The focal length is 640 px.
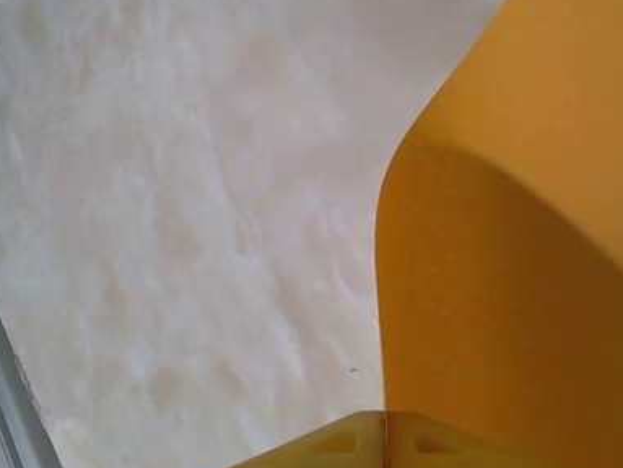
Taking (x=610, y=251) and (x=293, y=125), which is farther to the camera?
(x=293, y=125)

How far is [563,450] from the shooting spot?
0.338ft

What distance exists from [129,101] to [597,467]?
0.16 meters

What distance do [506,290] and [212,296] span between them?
0.08 metres

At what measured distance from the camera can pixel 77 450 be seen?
21.8 centimetres

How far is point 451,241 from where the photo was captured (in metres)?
0.12

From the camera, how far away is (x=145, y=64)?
19.1 centimetres

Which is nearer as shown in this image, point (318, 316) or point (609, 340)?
point (609, 340)

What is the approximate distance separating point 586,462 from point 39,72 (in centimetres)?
22.0

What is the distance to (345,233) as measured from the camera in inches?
5.41

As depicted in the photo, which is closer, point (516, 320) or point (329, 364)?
point (516, 320)

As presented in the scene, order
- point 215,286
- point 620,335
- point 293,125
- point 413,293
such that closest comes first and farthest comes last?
point 620,335
point 413,293
point 293,125
point 215,286

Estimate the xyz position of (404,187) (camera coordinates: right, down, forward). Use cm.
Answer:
(1.8, -0.9, 12.5)

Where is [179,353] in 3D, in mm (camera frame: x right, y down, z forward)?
(-35, 32, 179)

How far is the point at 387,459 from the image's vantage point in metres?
0.08

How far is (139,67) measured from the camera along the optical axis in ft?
0.64

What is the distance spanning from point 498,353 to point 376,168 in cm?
4.5

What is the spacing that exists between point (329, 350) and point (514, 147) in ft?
0.20

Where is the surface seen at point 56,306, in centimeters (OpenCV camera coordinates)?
(-8.6, 2.4, 22.9)

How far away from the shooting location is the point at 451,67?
11.8 centimetres

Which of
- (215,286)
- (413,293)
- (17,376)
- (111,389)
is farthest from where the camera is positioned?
(17,376)

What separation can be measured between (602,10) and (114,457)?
18.1cm

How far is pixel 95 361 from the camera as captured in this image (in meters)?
0.21
